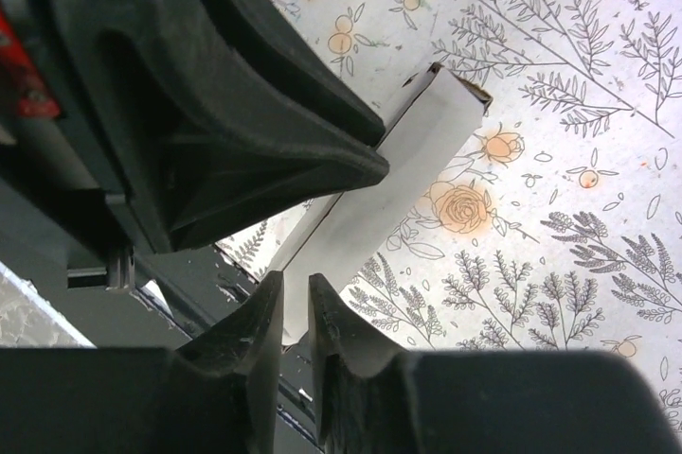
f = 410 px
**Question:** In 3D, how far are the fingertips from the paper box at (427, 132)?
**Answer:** 0.072 m.

